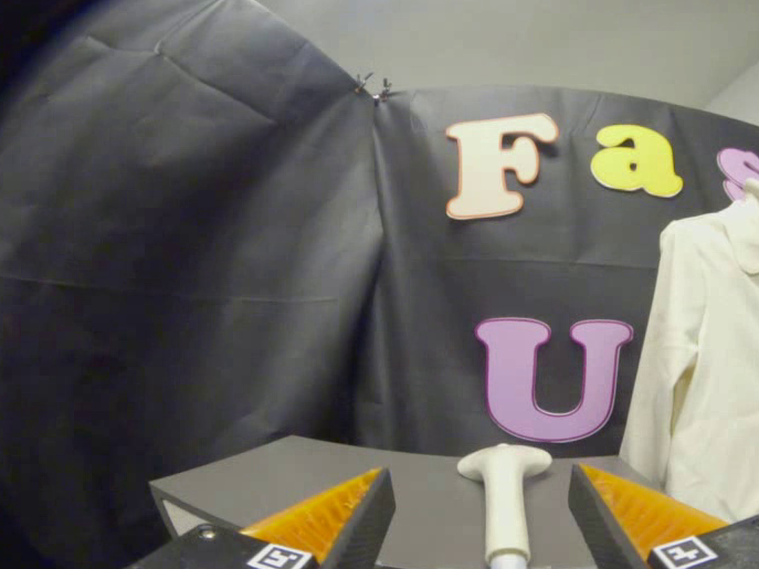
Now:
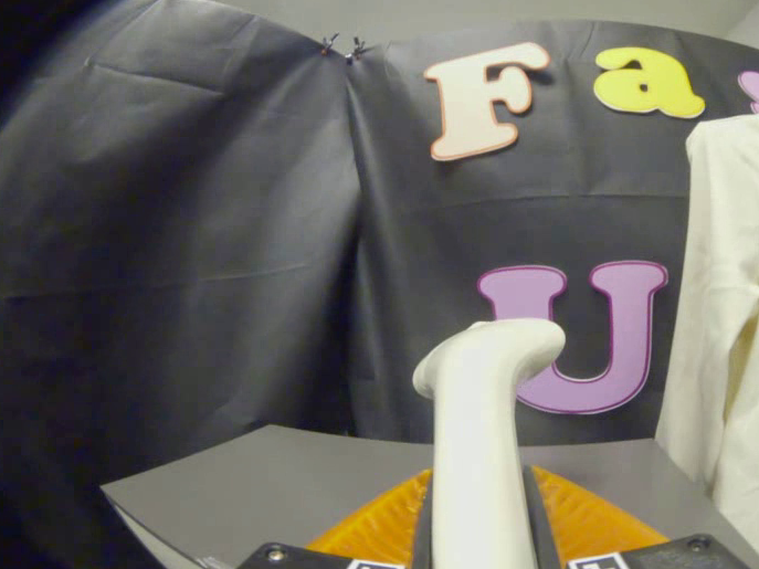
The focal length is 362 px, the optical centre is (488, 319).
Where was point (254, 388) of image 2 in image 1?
[277, 402]
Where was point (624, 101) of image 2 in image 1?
[615, 179]
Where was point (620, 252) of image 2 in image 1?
[597, 312]
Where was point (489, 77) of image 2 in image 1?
[504, 145]
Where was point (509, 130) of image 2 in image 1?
[516, 199]
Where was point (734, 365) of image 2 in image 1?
[676, 397]
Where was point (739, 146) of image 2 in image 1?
[698, 242]
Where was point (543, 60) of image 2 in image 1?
[552, 133]
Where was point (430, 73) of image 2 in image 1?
[451, 132]
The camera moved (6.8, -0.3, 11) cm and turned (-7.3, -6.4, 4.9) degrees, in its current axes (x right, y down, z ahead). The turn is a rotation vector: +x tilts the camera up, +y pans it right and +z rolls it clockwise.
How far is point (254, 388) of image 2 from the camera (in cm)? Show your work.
Same point in image 1: (277, 402)
Lens distortion: too large to triangulate
Estimated depth: about 41.3 cm
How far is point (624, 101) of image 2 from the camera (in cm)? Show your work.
Same point in image 1: (615, 179)
Lens distortion: too large to triangulate
Estimated depth: about 54.2 cm
